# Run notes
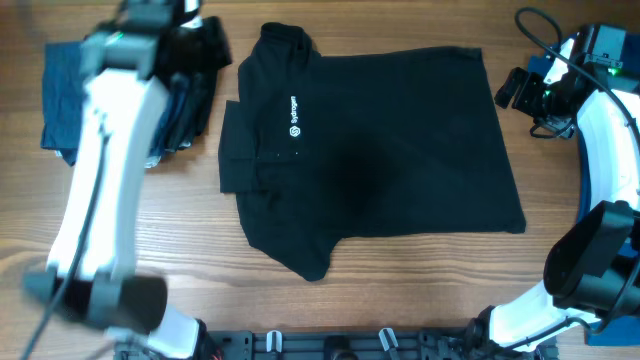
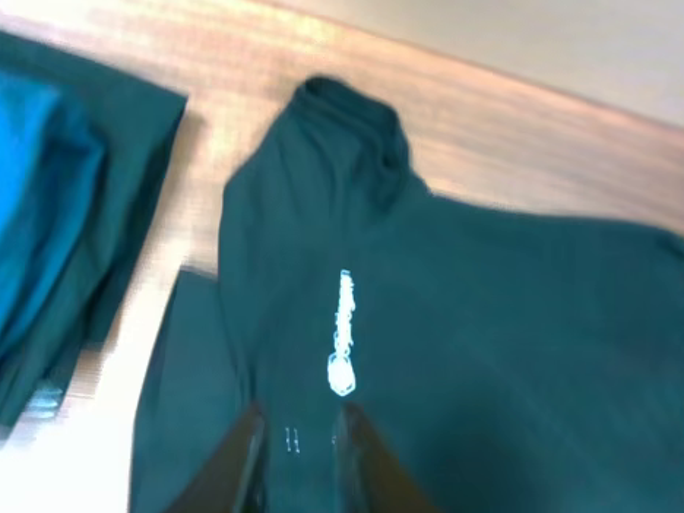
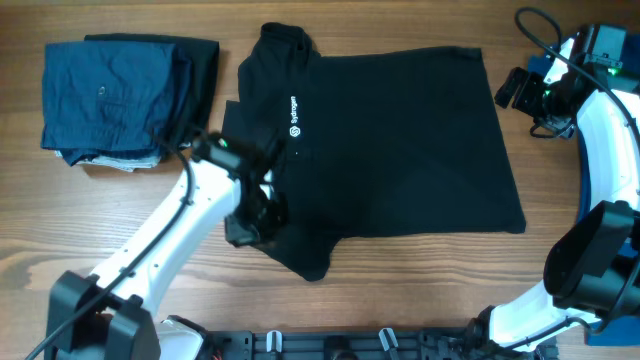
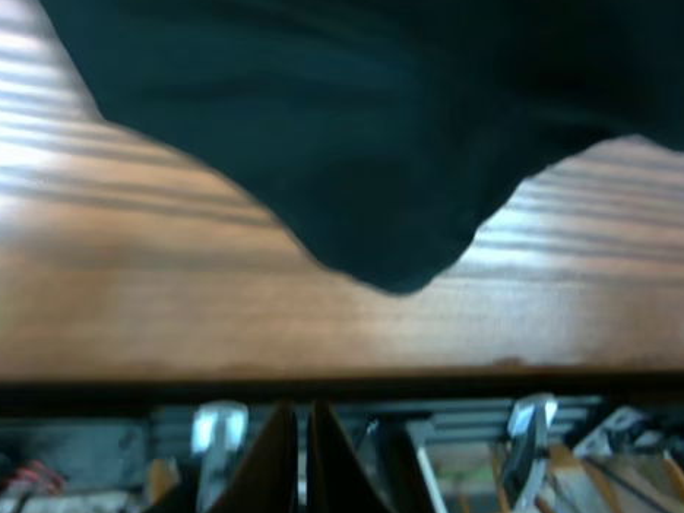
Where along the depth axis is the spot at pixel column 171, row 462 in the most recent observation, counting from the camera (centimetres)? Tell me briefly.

Roughly 25.5 cm from the viewpoint.

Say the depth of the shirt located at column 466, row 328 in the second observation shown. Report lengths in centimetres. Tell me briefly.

45.8 cm or so.

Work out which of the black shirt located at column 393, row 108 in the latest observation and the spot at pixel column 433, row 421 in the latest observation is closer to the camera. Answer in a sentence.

The black shirt located at column 393, row 108 in the latest observation is the nearer one.

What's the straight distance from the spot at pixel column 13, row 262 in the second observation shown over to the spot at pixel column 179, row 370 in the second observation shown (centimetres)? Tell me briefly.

Approximately 14.2 cm.

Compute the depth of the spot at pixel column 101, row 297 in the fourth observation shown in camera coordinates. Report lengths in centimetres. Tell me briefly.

Estimated at 20.8 cm.

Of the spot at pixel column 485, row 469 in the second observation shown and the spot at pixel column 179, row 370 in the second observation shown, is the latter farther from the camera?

no

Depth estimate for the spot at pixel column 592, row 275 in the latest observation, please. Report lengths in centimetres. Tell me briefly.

Its depth is about 26.6 cm.

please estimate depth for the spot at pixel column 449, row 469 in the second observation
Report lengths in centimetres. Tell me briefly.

Depth: 42.9 cm.

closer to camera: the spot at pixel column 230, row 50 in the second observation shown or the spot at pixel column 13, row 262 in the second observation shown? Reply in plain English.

Looks like the spot at pixel column 13, row 262 in the second observation shown.

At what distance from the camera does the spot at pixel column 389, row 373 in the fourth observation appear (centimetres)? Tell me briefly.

29.4 cm or so.

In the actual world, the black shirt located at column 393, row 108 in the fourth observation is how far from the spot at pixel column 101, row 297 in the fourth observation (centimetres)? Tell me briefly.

It's about 15.1 cm.

